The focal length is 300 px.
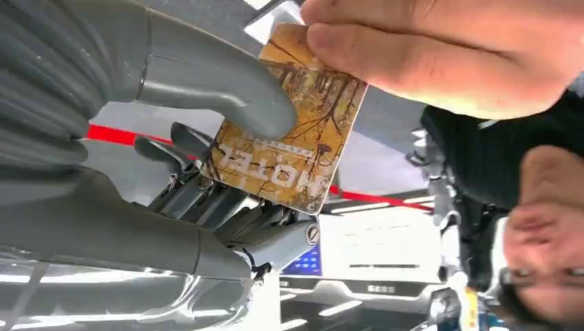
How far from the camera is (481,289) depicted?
1356 millimetres

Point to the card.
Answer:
[289,147]

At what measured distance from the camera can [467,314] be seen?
4.600ft
